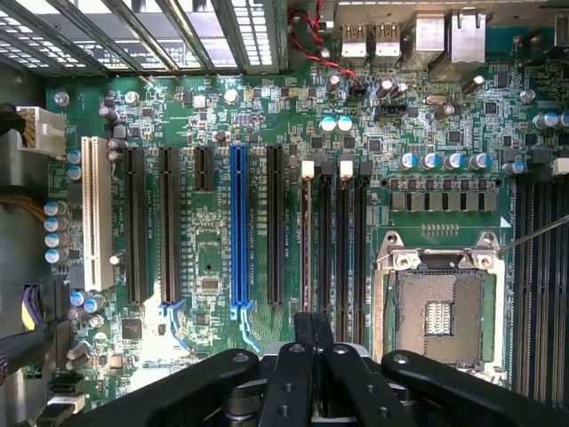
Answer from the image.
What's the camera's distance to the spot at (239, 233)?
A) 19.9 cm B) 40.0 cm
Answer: A) 19.9 cm
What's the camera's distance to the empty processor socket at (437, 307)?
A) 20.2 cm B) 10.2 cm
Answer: A) 20.2 cm
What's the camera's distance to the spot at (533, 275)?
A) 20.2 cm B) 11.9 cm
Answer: A) 20.2 cm
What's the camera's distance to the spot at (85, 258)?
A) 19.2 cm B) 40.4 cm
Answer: A) 19.2 cm
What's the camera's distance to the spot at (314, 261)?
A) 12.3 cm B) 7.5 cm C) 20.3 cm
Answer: C) 20.3 cm
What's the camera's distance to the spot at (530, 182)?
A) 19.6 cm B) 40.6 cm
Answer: A) 19.6 cm
